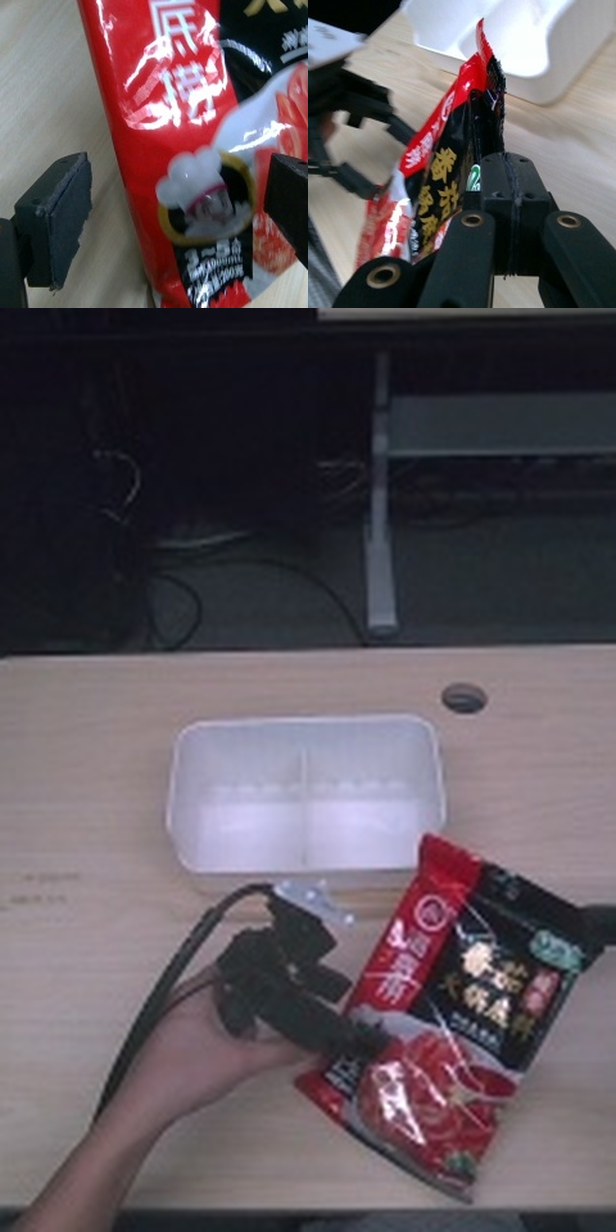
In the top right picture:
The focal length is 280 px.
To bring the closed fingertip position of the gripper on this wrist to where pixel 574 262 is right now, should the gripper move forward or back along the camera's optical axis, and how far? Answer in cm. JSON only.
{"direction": "back", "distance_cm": 5.6}

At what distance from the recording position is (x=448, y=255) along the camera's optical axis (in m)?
0.059

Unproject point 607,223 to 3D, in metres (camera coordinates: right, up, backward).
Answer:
(0.107, -0.052, -0.199)

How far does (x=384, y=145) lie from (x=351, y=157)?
60 mm

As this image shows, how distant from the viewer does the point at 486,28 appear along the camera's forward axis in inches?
12.49

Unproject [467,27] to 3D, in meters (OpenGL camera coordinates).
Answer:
(0.009, 0.192, -0.422)

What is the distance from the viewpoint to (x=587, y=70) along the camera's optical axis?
28.4cm

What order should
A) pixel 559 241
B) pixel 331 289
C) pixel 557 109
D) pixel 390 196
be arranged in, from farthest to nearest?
pixel 331 289
pixel 557 109
pixel 390 196
pixel 559 241

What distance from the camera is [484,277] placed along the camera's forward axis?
0.053 meters

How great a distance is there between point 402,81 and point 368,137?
108 millimetres

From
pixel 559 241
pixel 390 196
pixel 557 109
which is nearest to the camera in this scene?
pixel 559 241

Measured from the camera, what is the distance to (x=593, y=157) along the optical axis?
0.232 metres

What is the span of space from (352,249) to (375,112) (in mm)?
150

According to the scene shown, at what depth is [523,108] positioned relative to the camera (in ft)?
0.975

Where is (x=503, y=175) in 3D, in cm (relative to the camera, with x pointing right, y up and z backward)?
(1.4, -0.7, -9.2)

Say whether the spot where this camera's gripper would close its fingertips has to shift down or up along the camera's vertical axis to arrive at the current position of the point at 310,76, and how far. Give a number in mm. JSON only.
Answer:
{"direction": "up", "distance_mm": 69}

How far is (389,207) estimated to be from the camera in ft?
0.727

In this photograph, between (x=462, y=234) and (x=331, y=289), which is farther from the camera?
(x=331, y=289)

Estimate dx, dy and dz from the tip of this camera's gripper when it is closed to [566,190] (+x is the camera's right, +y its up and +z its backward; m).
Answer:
(0.073, -0.024, -0.116)

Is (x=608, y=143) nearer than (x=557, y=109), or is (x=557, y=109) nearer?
(x=608, y=143)

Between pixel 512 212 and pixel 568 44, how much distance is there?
209mm

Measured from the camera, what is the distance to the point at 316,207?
374mm

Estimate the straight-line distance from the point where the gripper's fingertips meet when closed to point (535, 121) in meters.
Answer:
0.183

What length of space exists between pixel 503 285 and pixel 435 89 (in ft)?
0.889

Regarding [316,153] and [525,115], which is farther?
[525,115]

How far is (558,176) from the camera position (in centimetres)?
23.7

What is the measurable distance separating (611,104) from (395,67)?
354 millimetres
